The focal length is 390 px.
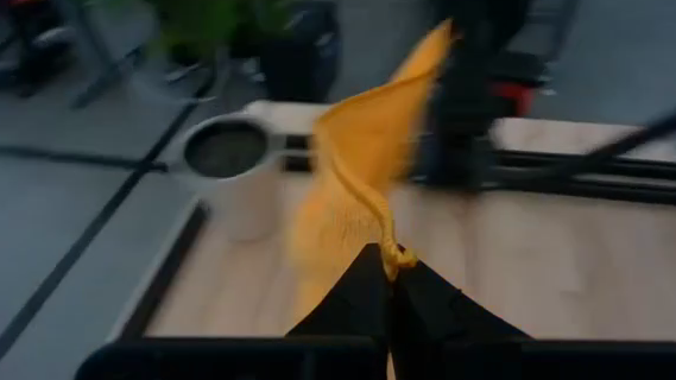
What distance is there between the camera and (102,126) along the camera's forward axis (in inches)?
87.83

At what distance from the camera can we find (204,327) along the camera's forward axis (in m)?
0.467

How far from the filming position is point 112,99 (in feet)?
7.974

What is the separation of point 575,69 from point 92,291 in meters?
2.560

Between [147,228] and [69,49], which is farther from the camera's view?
[69,49]

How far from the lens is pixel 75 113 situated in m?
2.354

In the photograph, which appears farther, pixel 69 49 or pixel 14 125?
pixel 69 49

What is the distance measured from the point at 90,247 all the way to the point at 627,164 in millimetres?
1858

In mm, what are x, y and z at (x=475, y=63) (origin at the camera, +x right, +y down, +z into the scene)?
(164, -151, 454)

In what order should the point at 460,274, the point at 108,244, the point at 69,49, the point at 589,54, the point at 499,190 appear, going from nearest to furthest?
the point at 460,274
the point at 499,190
the point at 108,244
the point at 589,54
the point at 69,49

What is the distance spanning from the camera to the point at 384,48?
2.306m

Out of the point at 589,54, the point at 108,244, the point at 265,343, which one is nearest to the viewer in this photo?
the point at 265,343

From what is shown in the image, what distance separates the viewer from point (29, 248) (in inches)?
65.86

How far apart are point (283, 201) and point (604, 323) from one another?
0.451 m

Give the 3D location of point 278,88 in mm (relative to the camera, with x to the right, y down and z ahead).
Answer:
(-283, -486, 1868)

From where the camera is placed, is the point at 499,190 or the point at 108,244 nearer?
the point at 499,190

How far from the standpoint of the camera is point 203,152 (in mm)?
505

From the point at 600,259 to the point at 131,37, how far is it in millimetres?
3026

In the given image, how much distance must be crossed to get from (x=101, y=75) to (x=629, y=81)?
312.8 centimetres

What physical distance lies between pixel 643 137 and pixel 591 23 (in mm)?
2541

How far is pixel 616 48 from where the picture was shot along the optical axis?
7.230 feet

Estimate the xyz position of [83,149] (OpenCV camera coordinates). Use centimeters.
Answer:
(-135.7, -21.8, 210.1)

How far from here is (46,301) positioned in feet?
4.848
